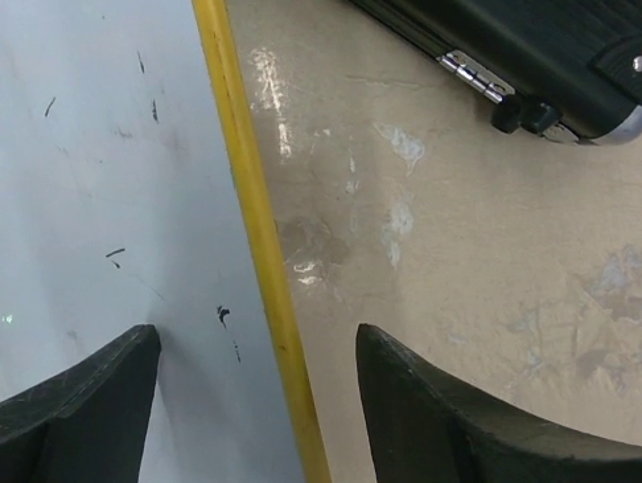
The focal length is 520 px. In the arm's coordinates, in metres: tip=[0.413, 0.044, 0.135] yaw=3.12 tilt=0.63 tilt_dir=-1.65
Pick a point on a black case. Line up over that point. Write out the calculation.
Black case: pixel (559, 33)
Going straight down, the gripper lands at: (255, 336)
Gap right in the image ~ 0.114 m
Gap up in the image ~ 0.092 m
Image right, in the arm's axes = (cos(yaw), sin(yaw)) = (cos(3.12), sin(3.12)) = (-1.000, 0.022)
Image up, in the arm's axes = (-sin(yaw), cos(yaw)) = (-0.022, -1.000)
Move = gap right * image right + gap up * image up = 0.114 * (-1.000, 0.022) + 0.092 * (-0.022, -1.000) = (-0.116, -0.089) m
Target = tip + move = (0.413, 0.044) + (-0.116, -0.089) = (0.297, -0.045) m
Distance to move = sqrt((-0.116)**2 + (-0.089)**2) = 0.146 m
Lined up to begin with (within 0.02 m)? 0.146 >= 0.02, so no
